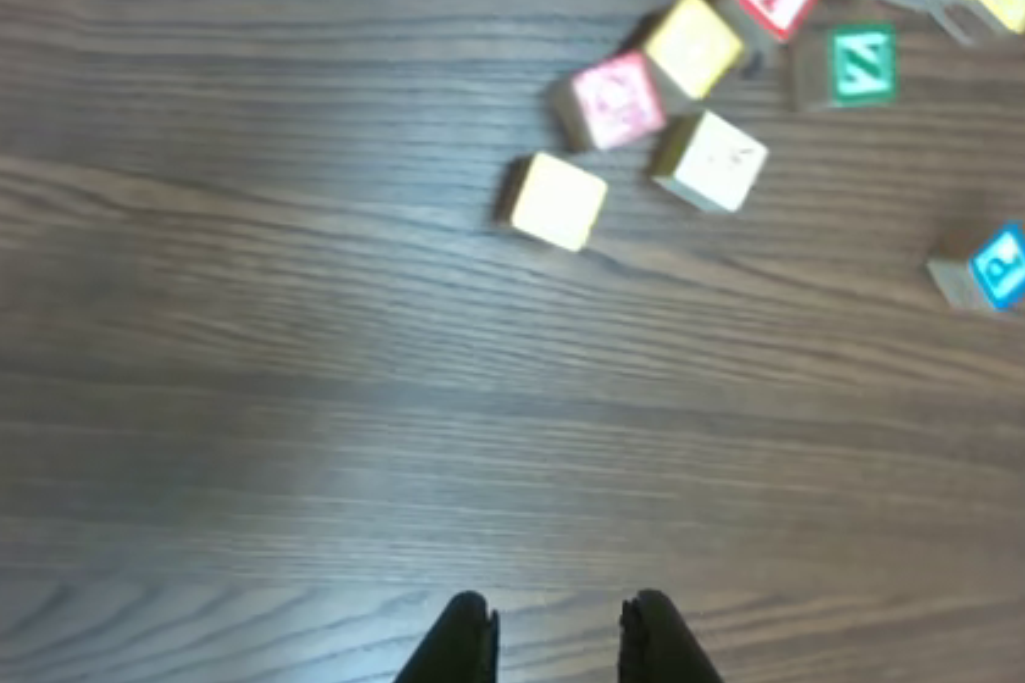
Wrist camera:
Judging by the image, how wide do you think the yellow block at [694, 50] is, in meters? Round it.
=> 0.03 meters.
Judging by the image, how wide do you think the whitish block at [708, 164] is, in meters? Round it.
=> 0.04 meters.
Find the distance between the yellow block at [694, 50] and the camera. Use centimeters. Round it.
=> 31 centimeters.
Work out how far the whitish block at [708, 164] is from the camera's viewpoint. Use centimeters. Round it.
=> 32 centimeters.
